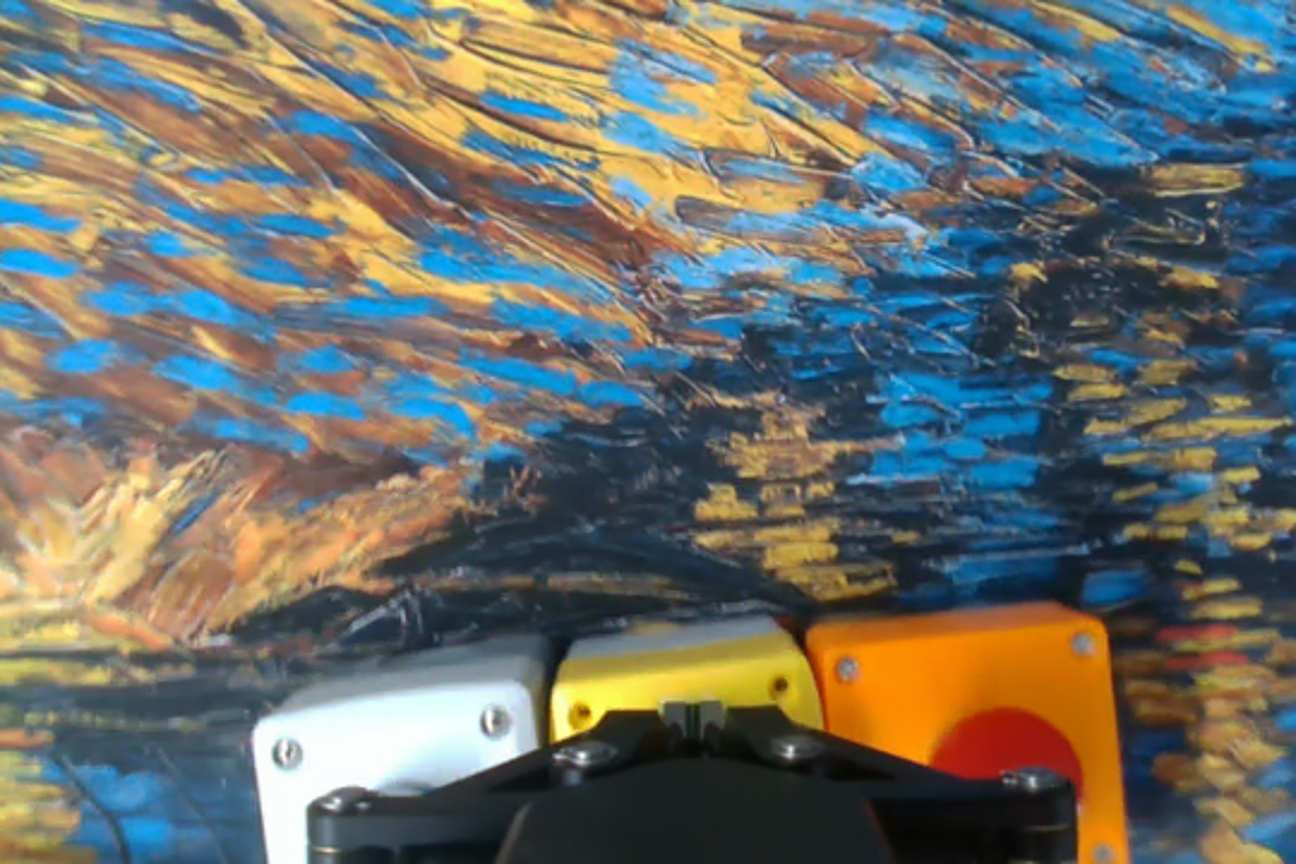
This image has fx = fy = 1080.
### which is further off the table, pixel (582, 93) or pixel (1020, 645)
Pixel (1020, 645).

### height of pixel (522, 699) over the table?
Approximately 68 millimeters.

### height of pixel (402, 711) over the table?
Approximately 69 millimeters.

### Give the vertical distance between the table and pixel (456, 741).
Approximately 70 millimeters.

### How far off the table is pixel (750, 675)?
Approximately 61 millimeters.

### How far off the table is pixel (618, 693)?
Approximately 62 millimeters.

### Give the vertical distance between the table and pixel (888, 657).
Approximately 64 millimeters.

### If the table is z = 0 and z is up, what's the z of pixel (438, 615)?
Approximately 0 millimeters.

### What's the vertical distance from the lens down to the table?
Approximately 350 millimeters.

